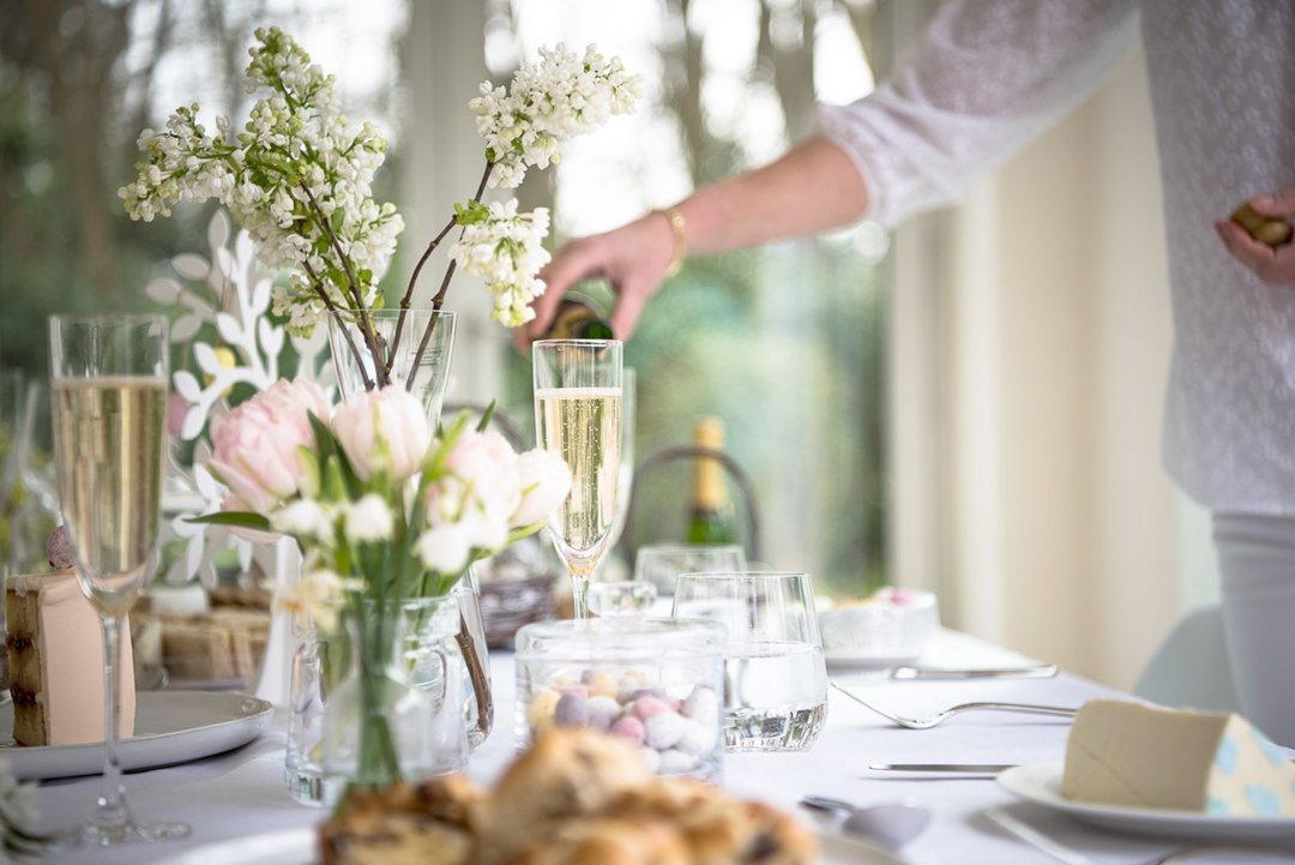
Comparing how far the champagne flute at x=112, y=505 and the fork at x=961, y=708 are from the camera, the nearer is the champagne flute.
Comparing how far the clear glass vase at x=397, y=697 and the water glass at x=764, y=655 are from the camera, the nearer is the clear glass vase.
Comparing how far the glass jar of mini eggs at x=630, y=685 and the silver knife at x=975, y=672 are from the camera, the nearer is the glass jar of mini eggs.
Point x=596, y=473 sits 36.5 in from the camera.
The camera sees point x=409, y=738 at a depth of 28.4 in.
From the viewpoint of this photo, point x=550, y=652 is 30.6 in away.
